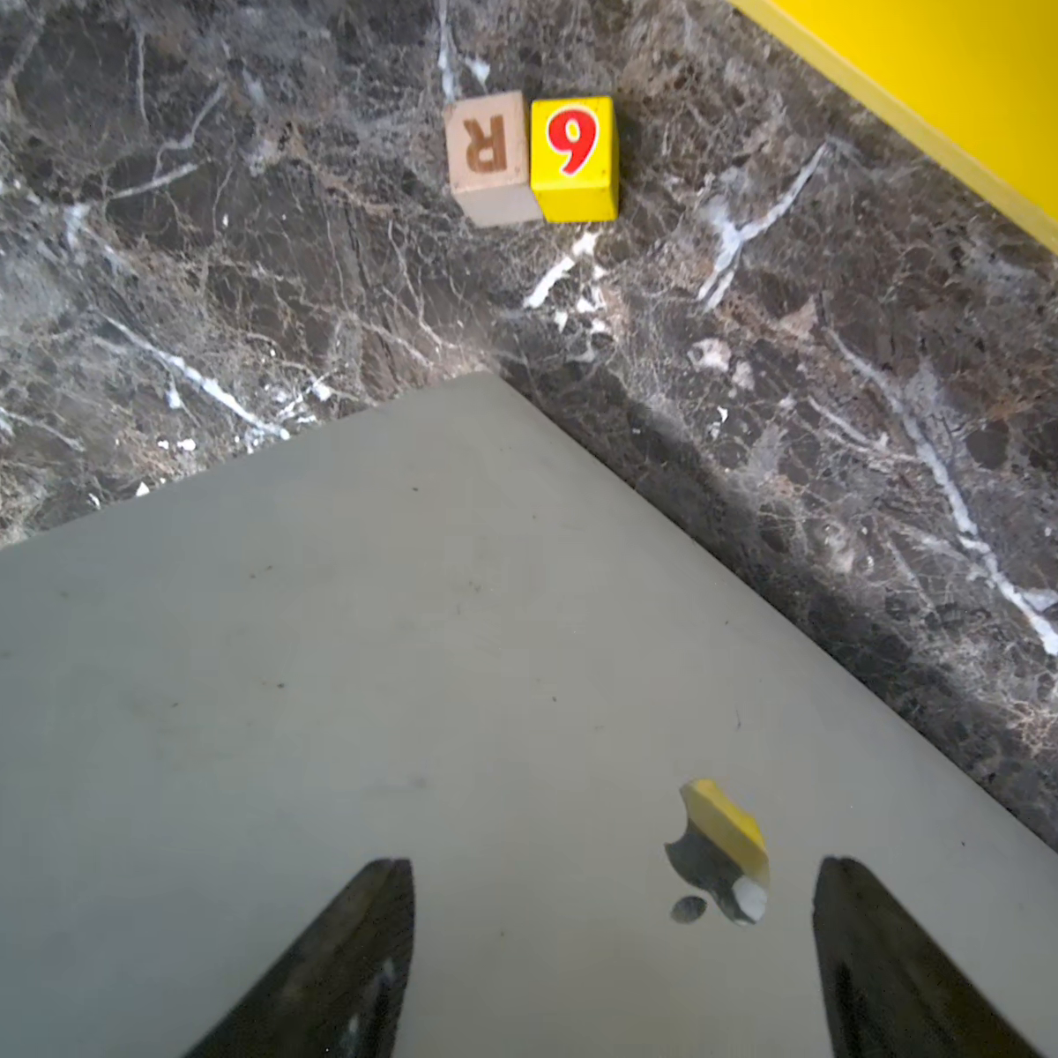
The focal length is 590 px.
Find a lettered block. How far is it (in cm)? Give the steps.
Location: (481, 122)
Endpoints: (449, 168), (529, 155)
Size in the image = √((529 − 449)² + (168 − 155)²) = 81 px
Actual size ≈ 3.0 cm
Depth = focal length × actual size ÷ size in the image = 590 × 3.0 ÷ 81 = 21.9 cm
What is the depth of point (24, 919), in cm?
8.4
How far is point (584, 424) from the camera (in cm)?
24.7
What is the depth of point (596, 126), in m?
0.21
